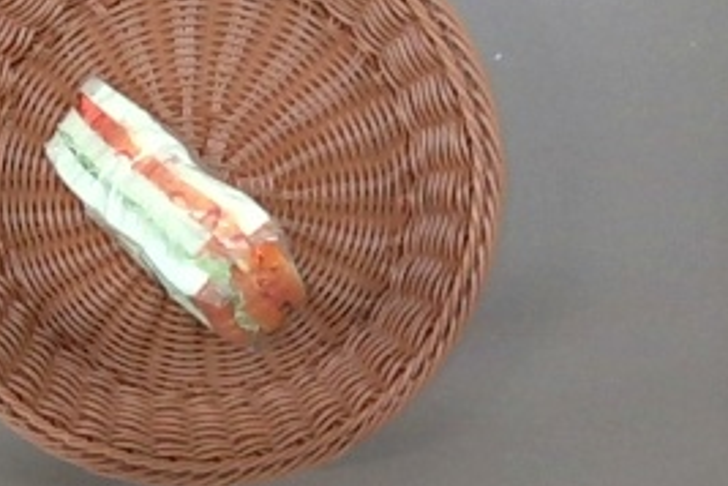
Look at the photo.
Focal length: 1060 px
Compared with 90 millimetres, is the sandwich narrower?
Yes.

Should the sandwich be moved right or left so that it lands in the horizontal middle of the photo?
Right.

